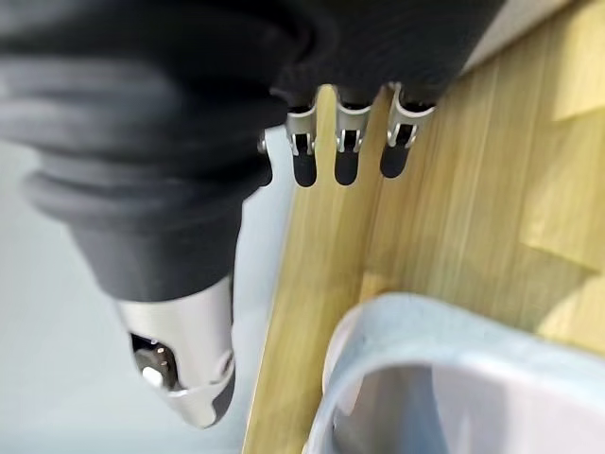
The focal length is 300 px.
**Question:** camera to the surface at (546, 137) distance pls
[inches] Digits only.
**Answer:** 5.8

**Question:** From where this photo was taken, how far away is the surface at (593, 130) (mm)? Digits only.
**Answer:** 131

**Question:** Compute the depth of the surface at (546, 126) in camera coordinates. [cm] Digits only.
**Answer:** 14.7

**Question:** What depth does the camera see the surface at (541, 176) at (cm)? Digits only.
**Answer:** 14.7

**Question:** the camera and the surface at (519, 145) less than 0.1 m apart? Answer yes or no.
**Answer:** No

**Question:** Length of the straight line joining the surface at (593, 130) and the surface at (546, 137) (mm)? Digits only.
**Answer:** 18

